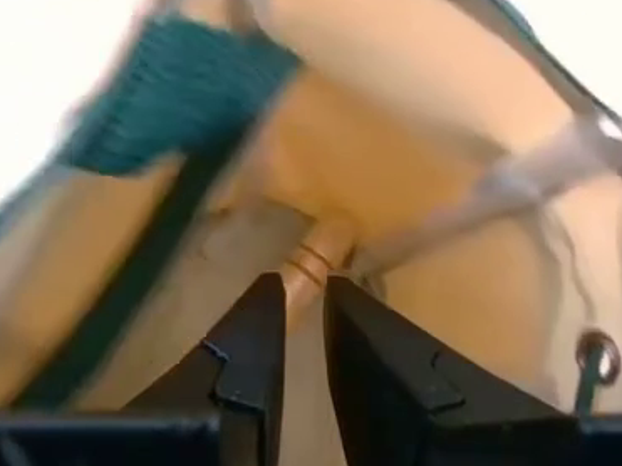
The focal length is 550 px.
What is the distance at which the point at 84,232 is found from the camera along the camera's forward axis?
199mm

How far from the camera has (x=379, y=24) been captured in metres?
0.265

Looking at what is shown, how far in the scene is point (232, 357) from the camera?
7.1 cm

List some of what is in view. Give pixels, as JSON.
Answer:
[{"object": "turned wooden handle", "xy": [314, 264]}]

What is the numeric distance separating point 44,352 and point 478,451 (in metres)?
0.171

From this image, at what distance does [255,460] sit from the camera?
0.197 feet

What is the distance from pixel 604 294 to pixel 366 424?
0.193m

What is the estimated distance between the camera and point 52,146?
0.693 ft

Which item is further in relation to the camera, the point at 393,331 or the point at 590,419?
the point at 393,331

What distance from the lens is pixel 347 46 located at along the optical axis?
0.836 ft

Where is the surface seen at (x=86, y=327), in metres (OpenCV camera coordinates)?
(-0.079, 0.033, 0.187)

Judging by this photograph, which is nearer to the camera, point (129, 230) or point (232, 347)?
point (232, 347)

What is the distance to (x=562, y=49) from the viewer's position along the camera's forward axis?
0.284 metres

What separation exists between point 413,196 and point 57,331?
5.12 inches

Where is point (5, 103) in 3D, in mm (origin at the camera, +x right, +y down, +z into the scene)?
(-127, -54, 213)

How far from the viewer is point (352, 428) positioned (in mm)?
88

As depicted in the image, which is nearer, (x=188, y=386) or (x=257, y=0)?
(x=188, y=386)

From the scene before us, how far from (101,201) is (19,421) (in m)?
0.181
